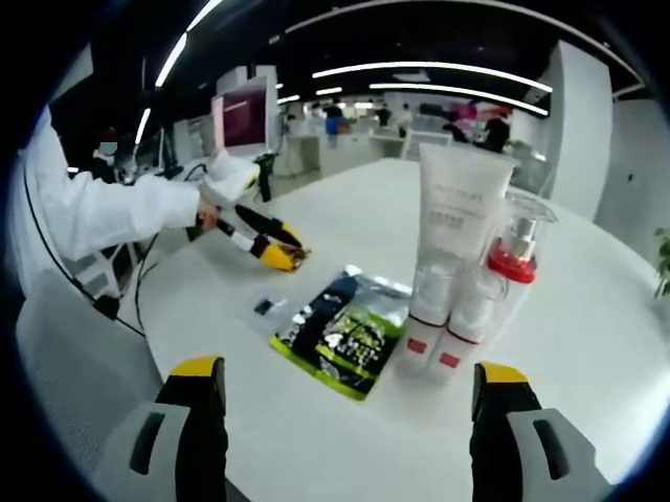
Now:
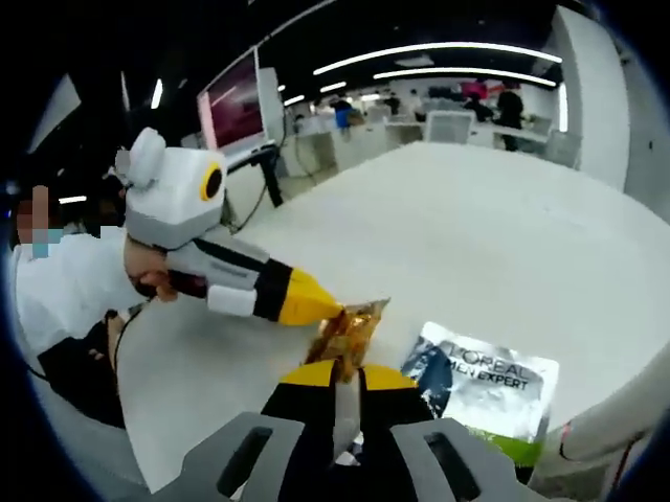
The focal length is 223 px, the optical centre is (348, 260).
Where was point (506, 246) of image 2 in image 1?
[417, 236]
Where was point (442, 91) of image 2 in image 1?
[433, 108]
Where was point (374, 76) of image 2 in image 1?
[370, 86]
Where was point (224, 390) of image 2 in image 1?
[233, 295]
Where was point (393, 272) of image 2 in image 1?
[338, 243]
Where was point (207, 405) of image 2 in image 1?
[221, 304]
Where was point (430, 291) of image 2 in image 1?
[356, 253]
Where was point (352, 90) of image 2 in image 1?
[347, 96]
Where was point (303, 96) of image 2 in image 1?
[298, 96]
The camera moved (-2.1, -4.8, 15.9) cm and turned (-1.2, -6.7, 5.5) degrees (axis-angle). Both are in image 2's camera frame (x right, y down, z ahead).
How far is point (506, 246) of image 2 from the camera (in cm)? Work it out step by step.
Match in image 1: (417, 236)
Lens distortion: too large to triangulate
Depth by eye: about 21.4 cm
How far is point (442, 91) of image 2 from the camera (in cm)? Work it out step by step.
Match in image 1: (433, 108)
Lens distortion: too large to triangulate
Depth by eye: about 253.5 cm
